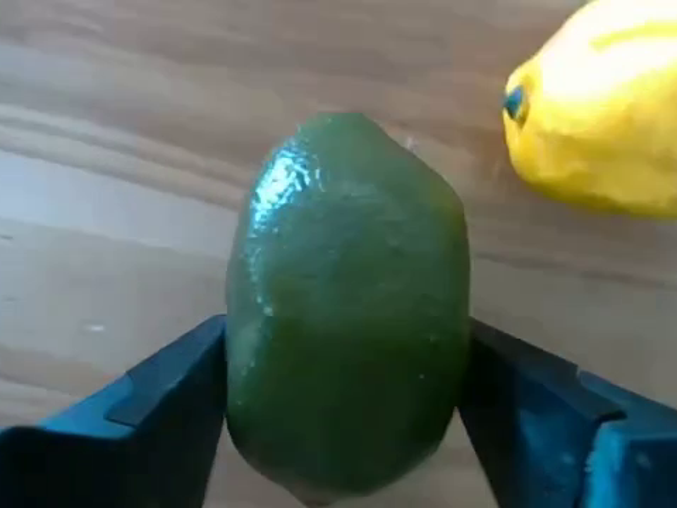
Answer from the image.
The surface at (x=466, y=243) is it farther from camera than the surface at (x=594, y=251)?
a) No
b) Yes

a)

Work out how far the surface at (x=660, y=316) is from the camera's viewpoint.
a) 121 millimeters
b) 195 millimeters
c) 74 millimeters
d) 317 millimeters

a)

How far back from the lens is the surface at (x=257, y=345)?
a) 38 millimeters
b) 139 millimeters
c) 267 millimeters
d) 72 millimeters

d)

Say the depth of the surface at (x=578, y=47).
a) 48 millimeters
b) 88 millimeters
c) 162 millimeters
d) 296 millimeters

b)

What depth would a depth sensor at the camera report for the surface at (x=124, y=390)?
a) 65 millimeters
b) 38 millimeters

a)

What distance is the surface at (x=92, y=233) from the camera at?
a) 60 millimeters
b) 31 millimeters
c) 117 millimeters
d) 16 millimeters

c)

